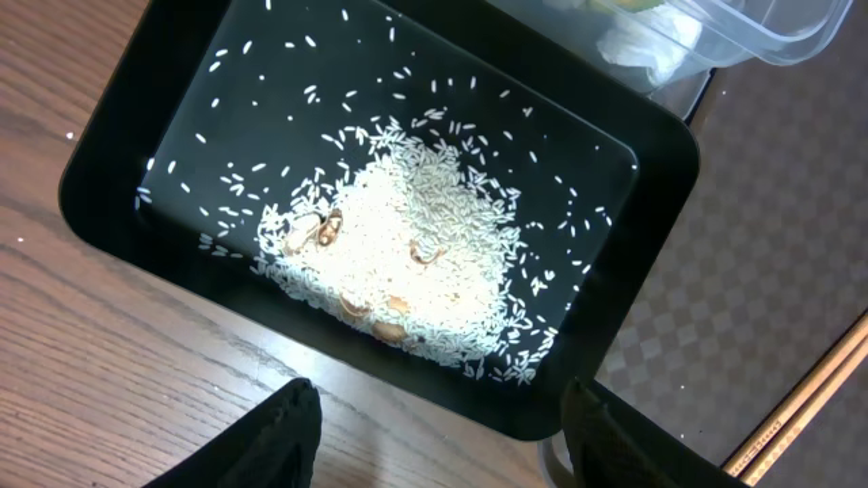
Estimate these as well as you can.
In this image, the shallow black tray near [616, 122] sits on the gripper's right.
Relative to where the jaws point in the wrist view, the shallow black tray near [616, 122] is 2.5 cm up.
Moving straight along its axis, the tool tip reaches the level of the shallow black tray near [616, 122] after 18.2 cm.
